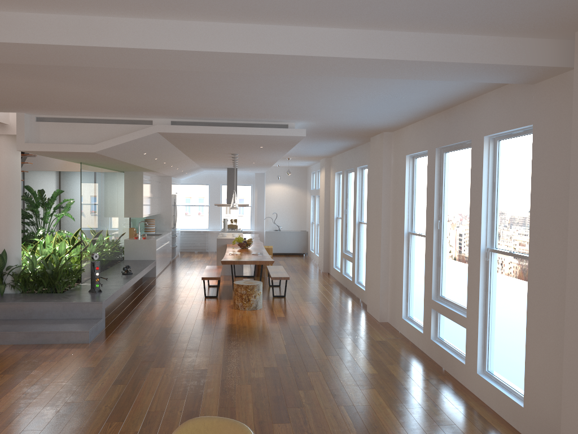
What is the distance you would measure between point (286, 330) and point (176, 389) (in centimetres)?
229

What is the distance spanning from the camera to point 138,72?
3824mm

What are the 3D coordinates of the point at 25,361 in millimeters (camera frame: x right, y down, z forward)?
(-2782, 1520, 5277)

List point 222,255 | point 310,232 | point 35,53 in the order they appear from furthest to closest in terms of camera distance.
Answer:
1. point 310,232
2. point 222,255
3. point 35,53

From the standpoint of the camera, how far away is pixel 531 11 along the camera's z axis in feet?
8.95

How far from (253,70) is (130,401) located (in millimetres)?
2942

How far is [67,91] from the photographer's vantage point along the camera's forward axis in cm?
460

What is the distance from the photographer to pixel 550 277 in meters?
3.47

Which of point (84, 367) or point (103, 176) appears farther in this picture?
point (103, 176)

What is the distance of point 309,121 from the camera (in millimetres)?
6204

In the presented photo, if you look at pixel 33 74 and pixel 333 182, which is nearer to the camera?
pixel 33 74

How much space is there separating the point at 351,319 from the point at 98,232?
4.67 metres

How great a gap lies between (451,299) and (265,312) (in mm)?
3230

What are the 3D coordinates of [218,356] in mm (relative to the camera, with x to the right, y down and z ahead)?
(-778, 1540, 5539)

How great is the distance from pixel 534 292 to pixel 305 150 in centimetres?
678

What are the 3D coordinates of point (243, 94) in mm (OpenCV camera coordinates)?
(-419, -1127, 4616)

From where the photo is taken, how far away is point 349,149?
9656 millimetres

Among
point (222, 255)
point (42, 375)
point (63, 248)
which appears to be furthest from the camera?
point (222, 255)

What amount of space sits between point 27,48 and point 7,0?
0.33 meters

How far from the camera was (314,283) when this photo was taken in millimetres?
10279

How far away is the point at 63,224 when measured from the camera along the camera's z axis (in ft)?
36.9

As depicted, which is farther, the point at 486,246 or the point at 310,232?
the point at 310,232

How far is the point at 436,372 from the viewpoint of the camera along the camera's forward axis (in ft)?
16.9
